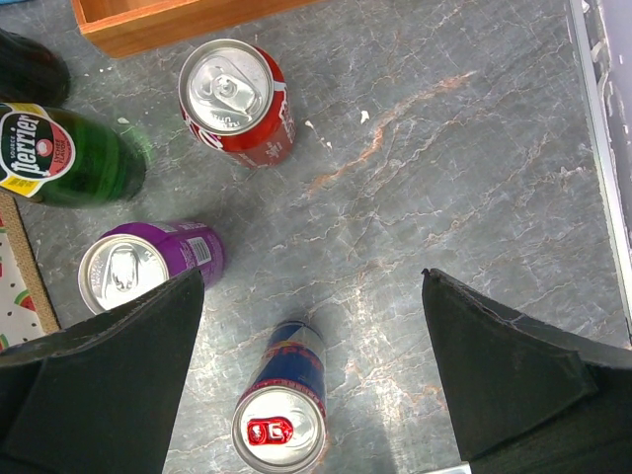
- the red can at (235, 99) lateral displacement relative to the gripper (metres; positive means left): +0.043
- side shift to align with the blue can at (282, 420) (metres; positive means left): +0.016
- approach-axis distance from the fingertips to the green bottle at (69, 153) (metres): 0.105
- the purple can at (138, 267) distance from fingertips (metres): 0.123
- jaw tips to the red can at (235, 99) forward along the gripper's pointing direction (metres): 0.115
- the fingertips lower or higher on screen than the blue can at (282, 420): higher
